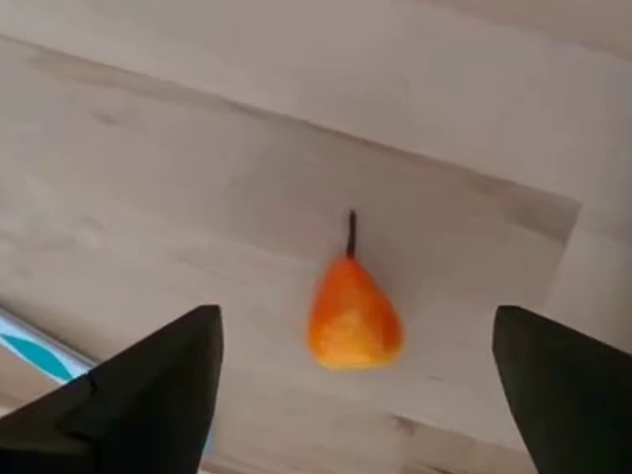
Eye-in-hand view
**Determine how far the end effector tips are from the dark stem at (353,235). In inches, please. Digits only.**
3.2

